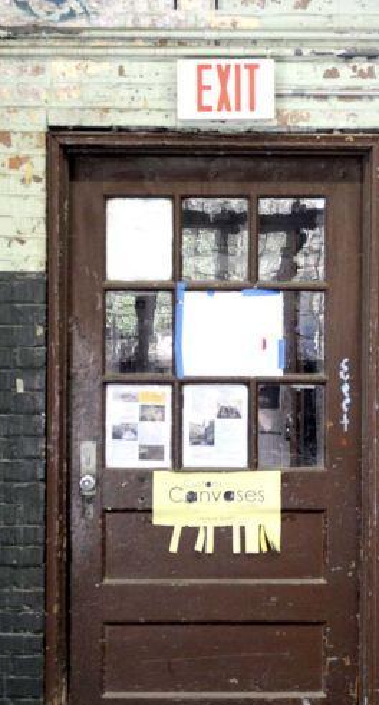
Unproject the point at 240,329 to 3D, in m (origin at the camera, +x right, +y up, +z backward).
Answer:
(0.21, 0.09, -4.44)

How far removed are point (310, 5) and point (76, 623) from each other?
264 cm

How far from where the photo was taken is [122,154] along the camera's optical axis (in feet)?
14.4

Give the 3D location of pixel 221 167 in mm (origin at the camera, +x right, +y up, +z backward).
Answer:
(131, 748, -4427)

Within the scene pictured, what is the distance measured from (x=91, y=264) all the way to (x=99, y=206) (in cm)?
24

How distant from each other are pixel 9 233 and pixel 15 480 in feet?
3.21

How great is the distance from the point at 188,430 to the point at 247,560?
1.92 feet

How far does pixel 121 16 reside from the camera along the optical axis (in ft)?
14.2

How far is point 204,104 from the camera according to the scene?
169 inches

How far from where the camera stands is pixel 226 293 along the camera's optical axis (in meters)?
4.45

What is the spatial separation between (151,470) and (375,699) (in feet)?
4.20

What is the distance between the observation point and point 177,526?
175 inches

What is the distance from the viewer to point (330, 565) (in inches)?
174

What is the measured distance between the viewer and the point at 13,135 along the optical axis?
4.32 m

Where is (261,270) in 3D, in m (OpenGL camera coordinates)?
(0.30, 0.33, -4.46)

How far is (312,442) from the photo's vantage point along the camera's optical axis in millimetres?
4460

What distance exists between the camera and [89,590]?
445cm

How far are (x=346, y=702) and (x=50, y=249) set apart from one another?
219cm
